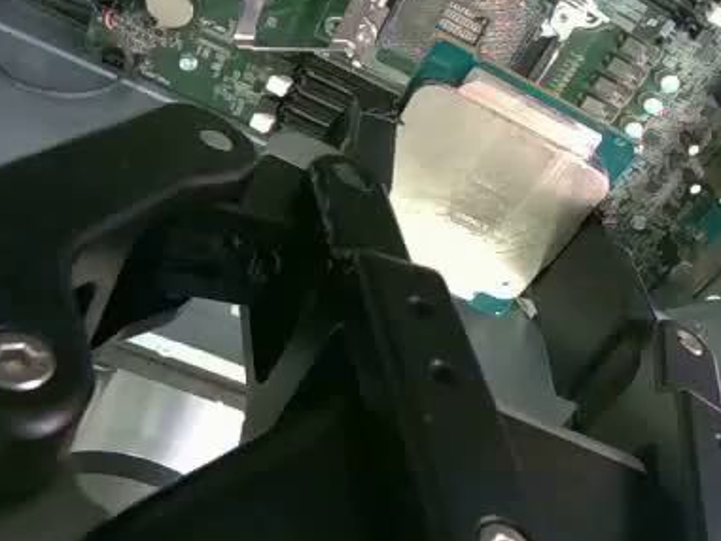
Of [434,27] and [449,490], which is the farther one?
[434,27]

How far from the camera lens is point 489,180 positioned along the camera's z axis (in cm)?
14.2

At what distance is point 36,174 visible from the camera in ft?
0.272

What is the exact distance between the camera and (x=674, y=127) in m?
0.333

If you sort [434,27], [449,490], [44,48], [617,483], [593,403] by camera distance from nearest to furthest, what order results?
1. [449,490]
2. [617,483]
3. [593,403]
4. [434,27]
5. [44,48]

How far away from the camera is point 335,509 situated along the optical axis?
0.069 meters

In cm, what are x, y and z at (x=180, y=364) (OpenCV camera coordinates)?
(-5.6, 2.9, 24.3)

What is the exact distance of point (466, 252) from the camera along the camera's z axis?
0.505ft

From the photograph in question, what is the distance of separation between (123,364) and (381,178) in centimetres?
15.1

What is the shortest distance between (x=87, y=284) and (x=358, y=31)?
253 mm

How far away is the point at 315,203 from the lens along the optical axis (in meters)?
0.105

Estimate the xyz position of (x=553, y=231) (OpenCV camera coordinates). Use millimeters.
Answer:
(39, -8, 148)

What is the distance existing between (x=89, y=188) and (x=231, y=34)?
0.263 m

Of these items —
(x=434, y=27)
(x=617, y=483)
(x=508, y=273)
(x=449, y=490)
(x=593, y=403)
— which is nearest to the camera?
(x=449, y=490)

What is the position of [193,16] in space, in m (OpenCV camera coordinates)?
(-0.071, -0.109, 0.324)

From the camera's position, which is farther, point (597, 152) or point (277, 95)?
point (277, 95)

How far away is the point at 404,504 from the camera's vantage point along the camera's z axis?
0.067 metres

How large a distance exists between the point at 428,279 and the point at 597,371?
0.048 metres

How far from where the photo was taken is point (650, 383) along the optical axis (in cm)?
10.6

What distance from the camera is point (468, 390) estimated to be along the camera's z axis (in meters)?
0.077

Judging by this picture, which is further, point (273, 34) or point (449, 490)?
point (273, 34)

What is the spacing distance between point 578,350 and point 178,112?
78 mm

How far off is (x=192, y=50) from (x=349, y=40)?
71mm
